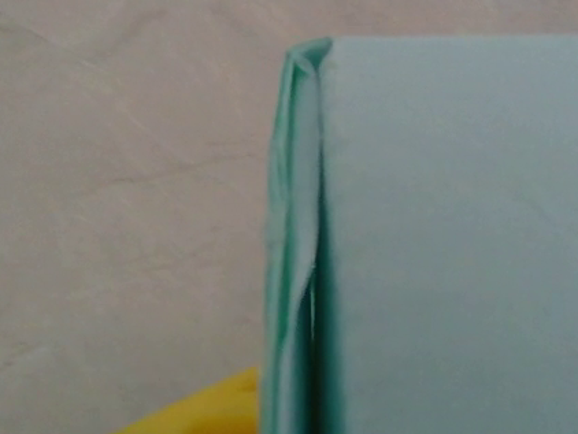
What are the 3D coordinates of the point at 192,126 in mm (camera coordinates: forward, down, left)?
(205, -35, 37)

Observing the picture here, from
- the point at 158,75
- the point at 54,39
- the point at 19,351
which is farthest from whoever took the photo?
the point at 158,75

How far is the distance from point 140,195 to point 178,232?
18 mm

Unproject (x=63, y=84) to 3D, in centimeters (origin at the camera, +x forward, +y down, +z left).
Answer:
(18.0, -4.4, 7.5)

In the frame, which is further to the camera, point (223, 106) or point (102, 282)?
point (223, 106)

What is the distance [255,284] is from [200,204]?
0.036m

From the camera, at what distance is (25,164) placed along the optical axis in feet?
0.551

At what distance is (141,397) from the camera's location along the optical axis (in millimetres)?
174

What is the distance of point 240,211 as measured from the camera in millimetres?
210

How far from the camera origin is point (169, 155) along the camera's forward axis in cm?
19.7

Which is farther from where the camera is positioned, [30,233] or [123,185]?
[123,185]

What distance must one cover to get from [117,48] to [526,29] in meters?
0.328

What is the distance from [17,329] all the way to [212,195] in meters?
0.078

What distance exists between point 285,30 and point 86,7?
9.0 cm

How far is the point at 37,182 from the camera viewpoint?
16.9cm

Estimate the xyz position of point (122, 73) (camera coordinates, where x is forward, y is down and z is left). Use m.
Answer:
(0.193, -0.052, 0.060)

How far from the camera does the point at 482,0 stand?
366 mm

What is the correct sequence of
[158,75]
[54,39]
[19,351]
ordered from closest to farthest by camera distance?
[19,351] < [54,39] < [158,75]

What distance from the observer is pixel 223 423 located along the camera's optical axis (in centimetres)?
7.3

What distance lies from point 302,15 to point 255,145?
78mm

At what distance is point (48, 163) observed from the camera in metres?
0.172

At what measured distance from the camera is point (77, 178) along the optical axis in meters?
0.176

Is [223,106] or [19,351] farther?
[223,106]
